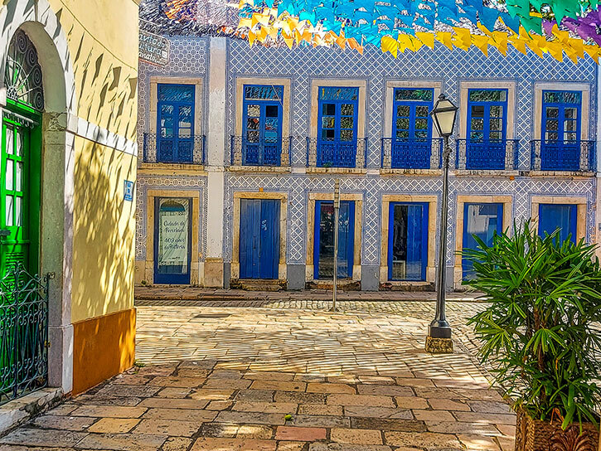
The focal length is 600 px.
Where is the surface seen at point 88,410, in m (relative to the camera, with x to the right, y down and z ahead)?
(-1.62, 1.41, 4.54)

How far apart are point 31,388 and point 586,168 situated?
1491cm

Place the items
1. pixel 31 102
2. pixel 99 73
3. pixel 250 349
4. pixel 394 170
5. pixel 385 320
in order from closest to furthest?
pixel 31 102 → pixel 99 73 → pixel 250 349 → pixel 385 320 → pixel 394 170

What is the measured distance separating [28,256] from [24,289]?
38 centimetres

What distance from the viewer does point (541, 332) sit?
3.14 m

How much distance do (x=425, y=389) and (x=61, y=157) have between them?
3772 mm

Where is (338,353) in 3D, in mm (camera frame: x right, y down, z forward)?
(462, 1552, 7242)

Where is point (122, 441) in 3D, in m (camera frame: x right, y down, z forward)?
(-1.16, 1.40, 3.87)

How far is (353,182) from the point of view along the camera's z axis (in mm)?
15761

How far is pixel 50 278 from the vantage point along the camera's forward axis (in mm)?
4630

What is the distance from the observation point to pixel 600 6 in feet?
8.48

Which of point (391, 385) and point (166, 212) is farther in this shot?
point (166, 212)

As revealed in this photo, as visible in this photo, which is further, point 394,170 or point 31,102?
point 394,170

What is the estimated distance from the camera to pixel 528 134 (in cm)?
1572

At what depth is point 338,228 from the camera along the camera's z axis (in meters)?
16.0

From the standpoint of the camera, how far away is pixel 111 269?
569 centimetres

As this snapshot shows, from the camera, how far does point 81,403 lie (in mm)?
4733

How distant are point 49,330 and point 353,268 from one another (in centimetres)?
1161

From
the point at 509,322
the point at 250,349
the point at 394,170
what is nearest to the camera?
the point at 509,322

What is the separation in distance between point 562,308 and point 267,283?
12.7 m

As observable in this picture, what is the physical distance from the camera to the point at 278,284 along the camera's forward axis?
51.3ft

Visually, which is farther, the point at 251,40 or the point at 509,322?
the point at 251,40

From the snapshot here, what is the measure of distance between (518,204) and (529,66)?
361 cm
